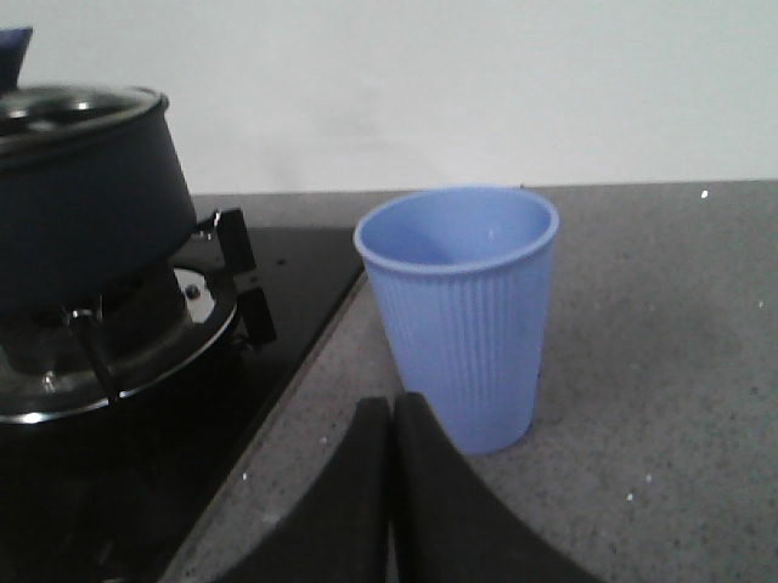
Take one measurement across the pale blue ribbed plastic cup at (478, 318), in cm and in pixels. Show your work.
Physical span ≈ 6.8 cm
Endpoints: (378, 305), (544, 327)
Span in pixels = √((544 − 378)² + (327 − 305)²) = 167 px
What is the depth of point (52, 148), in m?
0.28
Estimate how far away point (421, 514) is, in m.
0.07
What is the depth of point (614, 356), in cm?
31.9
